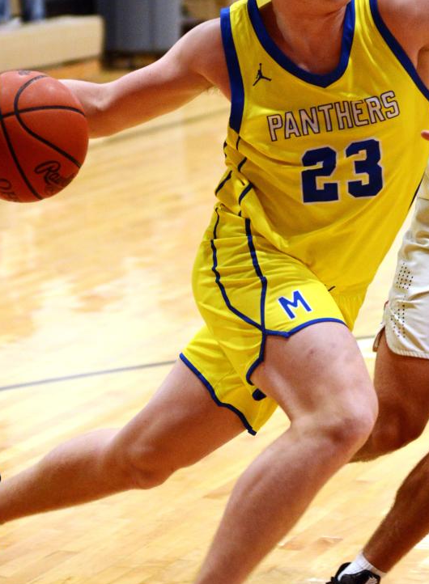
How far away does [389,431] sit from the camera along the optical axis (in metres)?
3.27

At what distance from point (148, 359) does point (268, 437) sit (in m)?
0.84

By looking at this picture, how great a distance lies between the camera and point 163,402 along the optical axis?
119 inches

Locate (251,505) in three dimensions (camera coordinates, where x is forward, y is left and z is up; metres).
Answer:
(2.71, -0.07, -0.40)

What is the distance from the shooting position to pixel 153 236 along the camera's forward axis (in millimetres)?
7075

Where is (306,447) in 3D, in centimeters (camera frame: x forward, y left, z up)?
(271, -17, -29)

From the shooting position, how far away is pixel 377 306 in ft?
19.6

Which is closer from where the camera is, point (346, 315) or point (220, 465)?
point (346, 315)

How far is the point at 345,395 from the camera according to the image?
2.71m

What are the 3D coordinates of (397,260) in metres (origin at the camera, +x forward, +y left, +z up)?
(3.45, -0.44, 0.08)

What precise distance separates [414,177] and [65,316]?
3.01 meters

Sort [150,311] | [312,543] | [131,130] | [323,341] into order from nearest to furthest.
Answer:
[323,341]
[312,543]
[150,311]
[131,130]

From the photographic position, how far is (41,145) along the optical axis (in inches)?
122

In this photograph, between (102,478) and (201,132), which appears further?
(201,132)

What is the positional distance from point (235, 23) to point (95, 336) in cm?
271

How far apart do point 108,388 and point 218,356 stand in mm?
2049

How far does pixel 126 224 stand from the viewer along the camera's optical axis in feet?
24.1

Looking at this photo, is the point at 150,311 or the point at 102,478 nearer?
the point at 102,478

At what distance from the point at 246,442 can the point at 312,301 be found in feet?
5.65

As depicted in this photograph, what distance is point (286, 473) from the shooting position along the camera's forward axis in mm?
2708

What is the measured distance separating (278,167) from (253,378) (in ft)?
1.47

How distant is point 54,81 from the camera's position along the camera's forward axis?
313 cm

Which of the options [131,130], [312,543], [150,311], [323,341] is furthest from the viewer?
[131,130]
